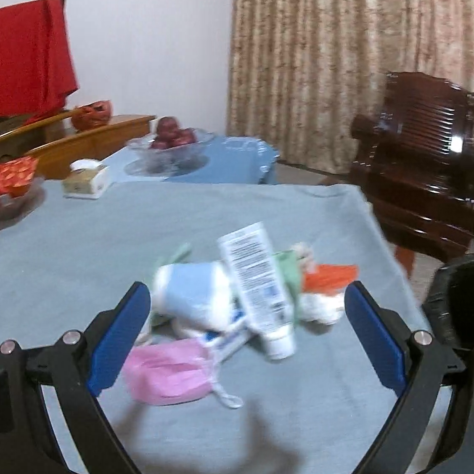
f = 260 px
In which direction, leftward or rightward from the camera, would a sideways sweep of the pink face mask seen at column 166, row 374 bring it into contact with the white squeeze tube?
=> rightward
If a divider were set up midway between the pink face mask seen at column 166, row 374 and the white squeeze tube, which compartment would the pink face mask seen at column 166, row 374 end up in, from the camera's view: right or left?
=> left
